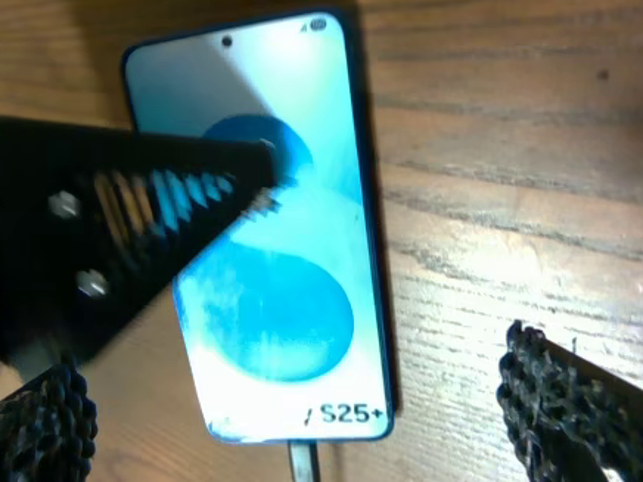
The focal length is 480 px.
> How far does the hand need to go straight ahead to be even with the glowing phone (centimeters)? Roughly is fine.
8 cm
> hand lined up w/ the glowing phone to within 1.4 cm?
no
